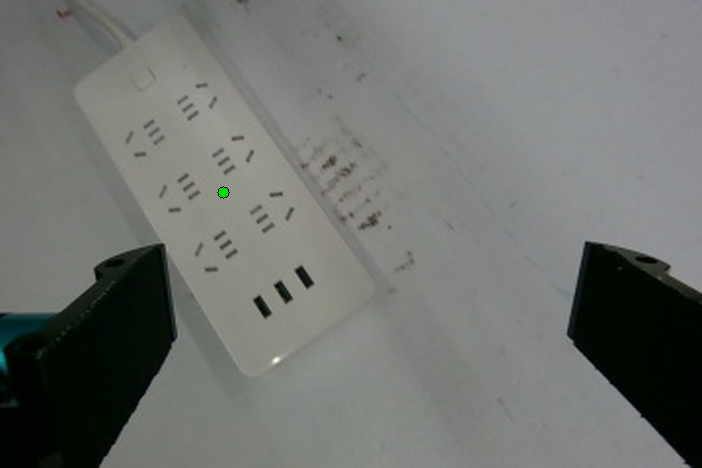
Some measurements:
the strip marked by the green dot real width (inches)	3.3
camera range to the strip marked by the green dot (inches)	9.6
